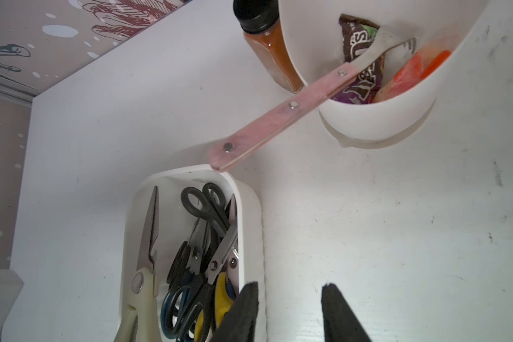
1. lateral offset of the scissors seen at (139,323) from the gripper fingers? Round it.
Left 12 centimetres
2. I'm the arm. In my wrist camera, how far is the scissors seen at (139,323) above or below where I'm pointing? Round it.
Down 9 centimetres
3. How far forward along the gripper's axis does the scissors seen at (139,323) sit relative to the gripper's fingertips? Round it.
4 centimetres
